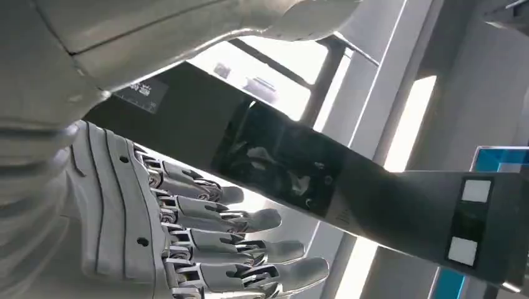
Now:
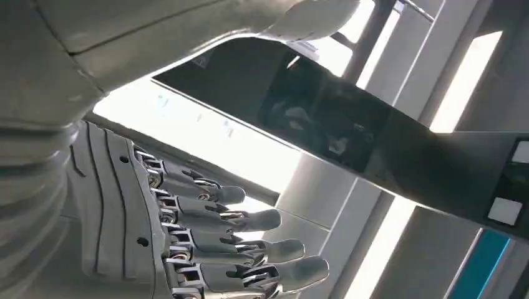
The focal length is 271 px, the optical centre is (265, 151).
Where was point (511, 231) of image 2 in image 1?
[469, 271]
